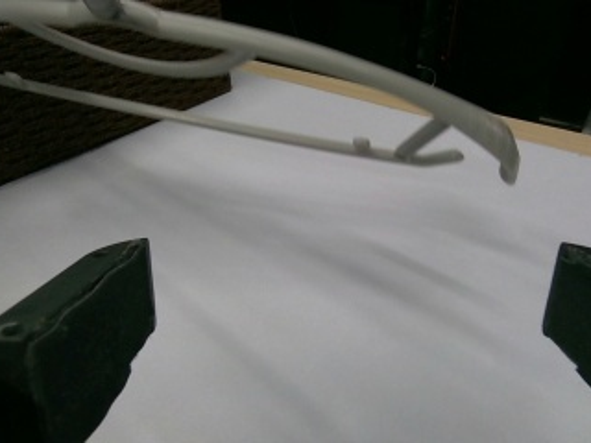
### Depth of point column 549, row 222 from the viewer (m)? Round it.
0.29 m.

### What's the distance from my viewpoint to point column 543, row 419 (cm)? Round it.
18 cm.

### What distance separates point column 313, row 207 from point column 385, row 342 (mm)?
135 mm.

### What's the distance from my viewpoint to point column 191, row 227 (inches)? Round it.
12 in.

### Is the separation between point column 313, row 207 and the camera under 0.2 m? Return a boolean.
False

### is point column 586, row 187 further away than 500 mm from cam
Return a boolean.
False

